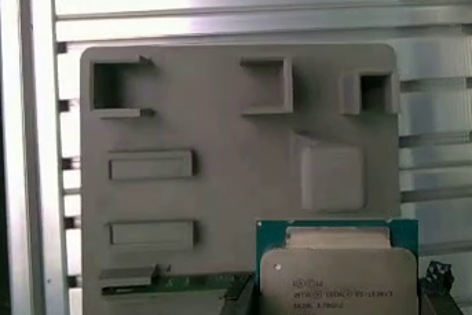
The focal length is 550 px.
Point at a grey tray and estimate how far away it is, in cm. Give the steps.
Location: (211, 118)
Endpoints: (83, 195), (401, 191)
Apparent span = sqrt((401 - 83)^2 + (195 - 191)^2) = 318 px
Physical span: about 21.8 cm
Distance from the camera = focal length * physical span / apparent span = 550 * 21.8 / 318 = 37.7 cm
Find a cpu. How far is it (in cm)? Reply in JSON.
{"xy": [336, 314], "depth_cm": 14.5}
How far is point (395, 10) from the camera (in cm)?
39.7
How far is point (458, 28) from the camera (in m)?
0.402
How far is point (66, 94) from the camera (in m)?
0.371
